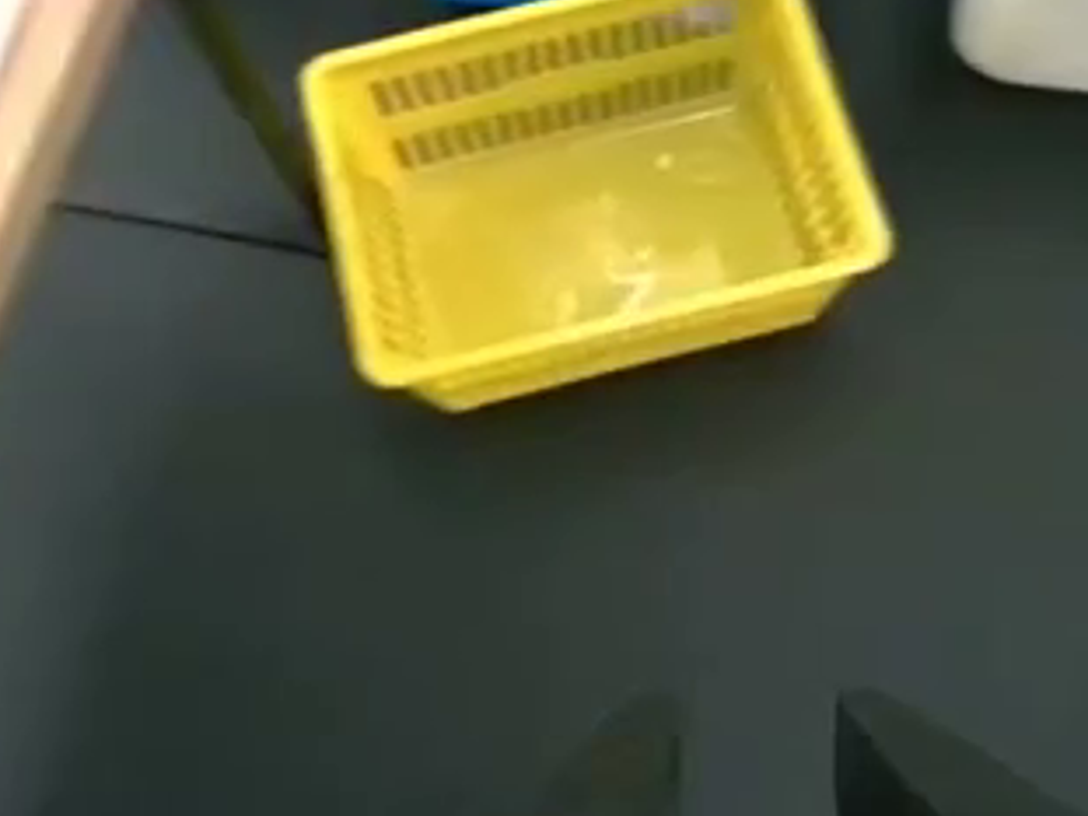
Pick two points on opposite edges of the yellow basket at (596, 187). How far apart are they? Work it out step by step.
True size ~ 15.5 cm
Opposite edges: (338, 246), (844, 119)
Size in pixels = sqrt((844 - 338)**2 + (246 - 119)**2) = 522 px
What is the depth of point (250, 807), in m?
0.346
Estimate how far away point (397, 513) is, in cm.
36.9
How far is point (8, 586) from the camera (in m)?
0.365
